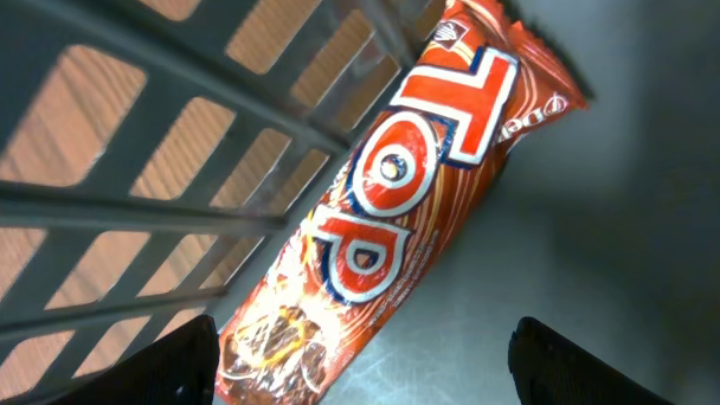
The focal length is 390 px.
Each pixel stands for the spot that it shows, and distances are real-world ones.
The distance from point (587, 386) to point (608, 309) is 0.075 metres.
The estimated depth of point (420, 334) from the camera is 0.144 metres.
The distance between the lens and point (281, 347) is 0.135 metres.
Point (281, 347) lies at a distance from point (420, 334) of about 0.051 metres.
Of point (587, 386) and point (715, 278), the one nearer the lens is point (587, 386).
